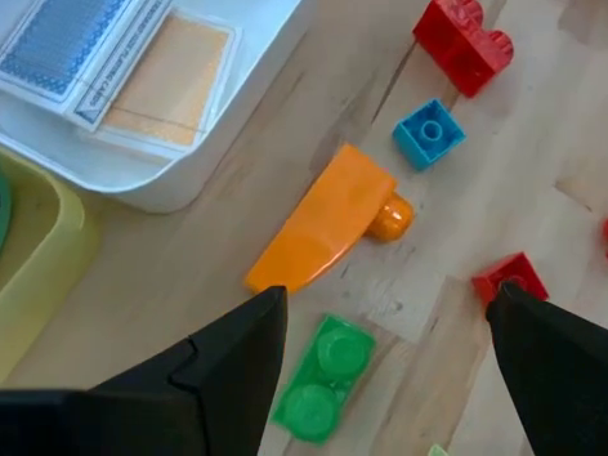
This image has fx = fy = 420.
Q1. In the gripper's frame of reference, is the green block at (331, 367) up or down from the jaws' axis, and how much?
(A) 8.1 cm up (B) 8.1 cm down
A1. (B) 8.1 cm down

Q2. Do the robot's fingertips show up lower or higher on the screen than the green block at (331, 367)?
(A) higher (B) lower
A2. (A) higher

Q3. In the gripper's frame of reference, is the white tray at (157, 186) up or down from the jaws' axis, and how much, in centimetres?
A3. 1.2 cm up.

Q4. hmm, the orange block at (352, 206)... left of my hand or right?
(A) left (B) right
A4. (A) left

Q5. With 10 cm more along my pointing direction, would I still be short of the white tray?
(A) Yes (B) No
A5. (B) No

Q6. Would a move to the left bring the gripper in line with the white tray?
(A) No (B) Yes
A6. (B) Yes

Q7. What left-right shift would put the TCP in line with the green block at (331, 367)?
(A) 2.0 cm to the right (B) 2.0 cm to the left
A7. (B) 2.0 cm to the left

